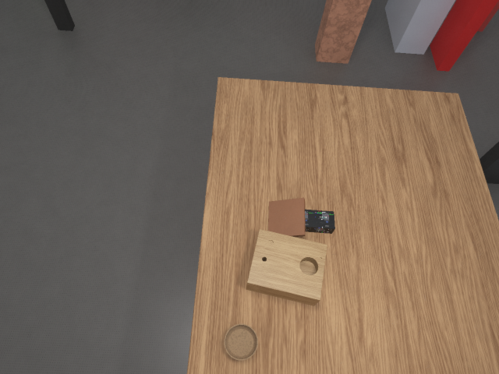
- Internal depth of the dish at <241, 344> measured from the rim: 16mm
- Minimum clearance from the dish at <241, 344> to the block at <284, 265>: 83mm
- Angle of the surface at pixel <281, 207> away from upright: 67°
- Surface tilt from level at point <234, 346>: 1°
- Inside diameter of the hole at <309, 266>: 45mm
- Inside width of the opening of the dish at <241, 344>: 73mm
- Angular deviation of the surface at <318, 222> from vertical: 90°
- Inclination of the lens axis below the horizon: 61°
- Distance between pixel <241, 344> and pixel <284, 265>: 208mm
